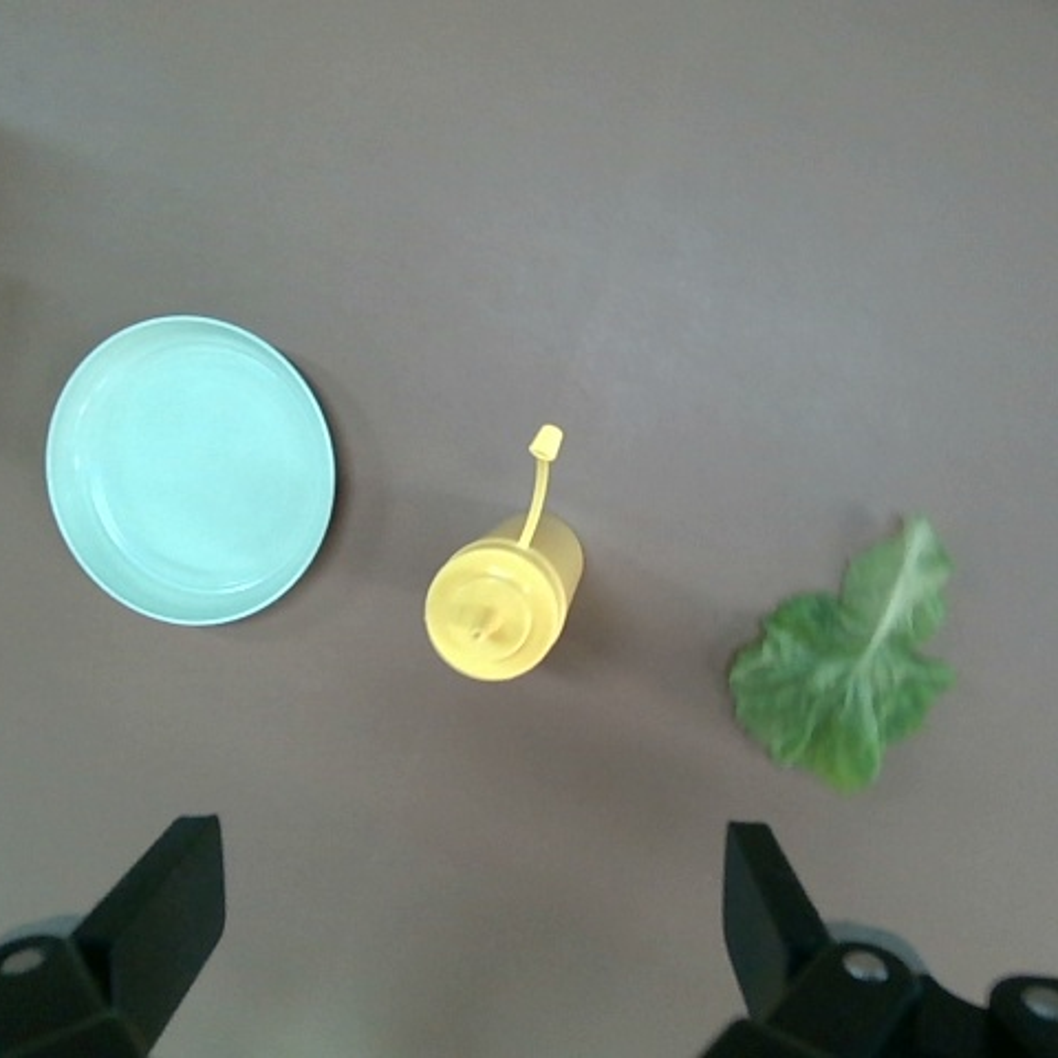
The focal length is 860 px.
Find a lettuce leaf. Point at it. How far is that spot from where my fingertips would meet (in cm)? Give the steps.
Where the fingertips would meet: pixel (482, 843), depth ≈ 16.4 cm
Lettuce leaf: pixel (847, 664), depth ≈ 51.0 cm
Forward = object depth - fingertip depth = 51.0 - 16.4 = 34.6 cm
Right of the fingertips ≈ 19.6 cm
Down from the fingertips ≈ 1.9 cm
Straight-line distance = √(forward² + right² + down²) = √(34.6² + 19.6² + 1.9²) = 39.8 cm
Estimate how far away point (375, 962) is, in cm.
59.1
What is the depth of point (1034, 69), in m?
0.477
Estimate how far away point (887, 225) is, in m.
0.497
